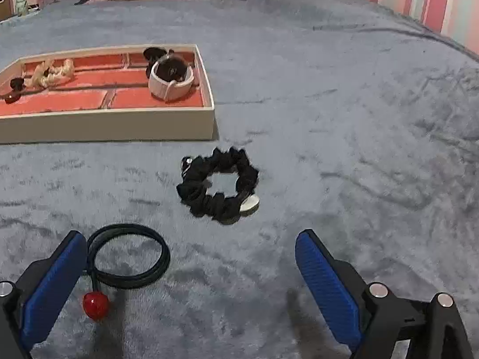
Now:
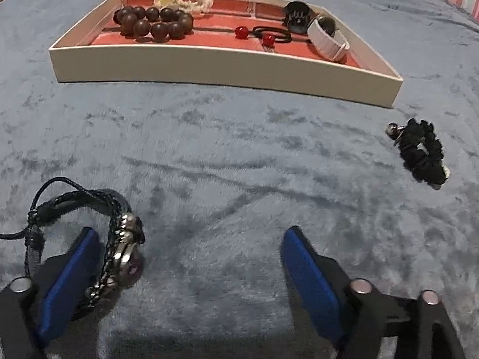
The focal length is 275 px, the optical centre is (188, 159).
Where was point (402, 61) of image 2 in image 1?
[285, 83]
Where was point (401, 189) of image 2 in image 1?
[155, 225]
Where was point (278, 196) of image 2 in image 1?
[17, 226]
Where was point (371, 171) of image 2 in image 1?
[119, 207]
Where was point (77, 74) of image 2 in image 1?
out of view
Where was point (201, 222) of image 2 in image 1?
out of view
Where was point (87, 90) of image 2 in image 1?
out of view
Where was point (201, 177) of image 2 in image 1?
out of view
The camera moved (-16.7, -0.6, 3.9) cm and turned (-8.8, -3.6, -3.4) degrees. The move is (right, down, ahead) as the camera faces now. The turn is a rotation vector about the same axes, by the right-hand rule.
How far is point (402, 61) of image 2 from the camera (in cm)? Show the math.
Same point in image 1: (285, 83)
Lens distortion: too large to triangulate
Estimated depth ≈ 32.3 cm
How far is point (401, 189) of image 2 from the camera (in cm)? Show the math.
Same point in image 1: (155, 225)
Lens distortion: too large to triangulate
Estimated depth ≈ 15.2 cm
